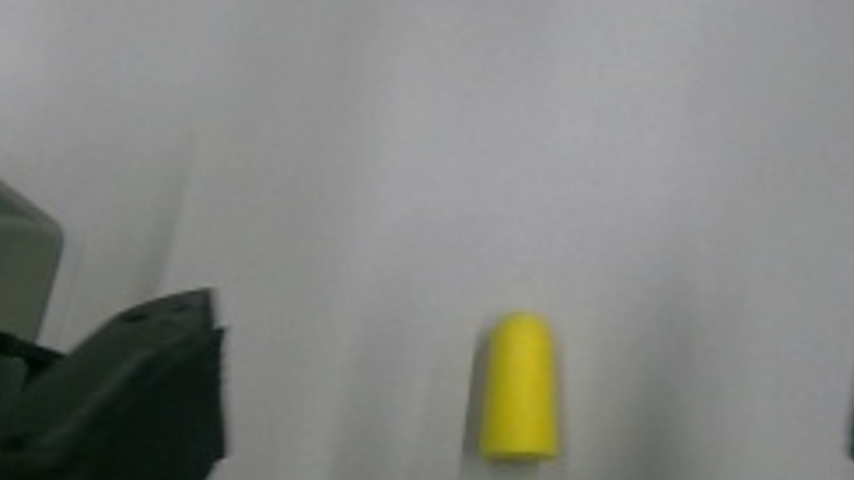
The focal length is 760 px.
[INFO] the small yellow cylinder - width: 1.2 centimetres
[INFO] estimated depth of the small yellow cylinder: 12.3 centimetres
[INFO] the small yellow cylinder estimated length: 2.4 centimetres
